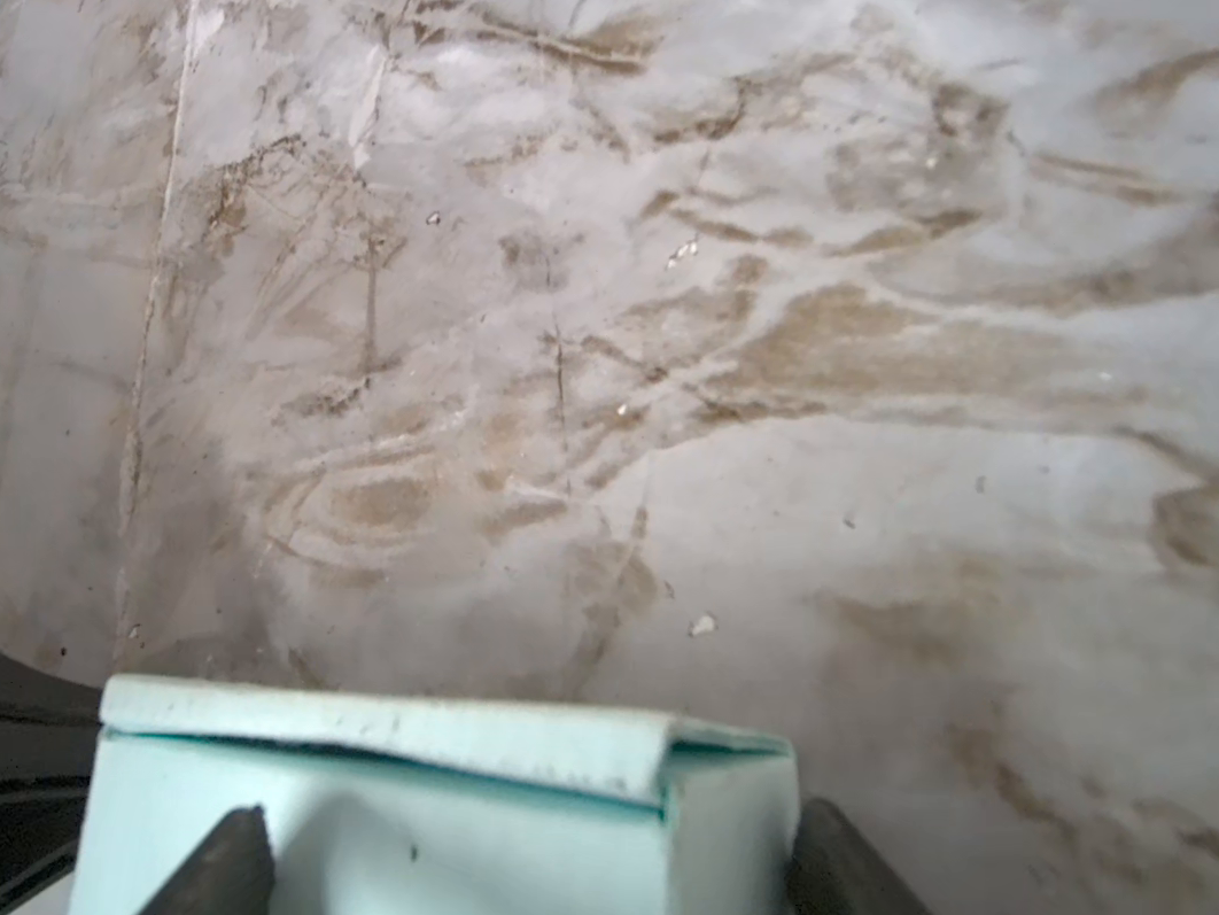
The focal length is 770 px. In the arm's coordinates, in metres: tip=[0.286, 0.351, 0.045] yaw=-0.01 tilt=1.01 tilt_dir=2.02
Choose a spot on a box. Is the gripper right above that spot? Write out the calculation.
Box: at (526, 908)
Spot straight below the gripper: (519, 847)
Gap right in the image ≈ 0.009 m
Gap up in the image ≈ -0.004 m
Image right, in the arm's axes = (cos(yaw), sin(yaw)) = (cos(-0.01), sin(-0.01)) = (1.000, -0.010)
Image up, in the arm's axes = (-sin(yaw), cos(yaw)) = (0.010, 1.000)
Move = gap right · image right + gap up · image up = 0.009 · (1.000, -0.010) + (-0.004) · (0.010, 1.000) = (0.009, -0.004) m
Target = tip + move = (0.286, 0.351) + (0.009, -0.004) = (0.295, 0.347) m
Length of the move = √(0.009² + (-0.004)²) = 0.010 m
Lined up (within 0.02 m)? 0.010 < 0.02, so yes
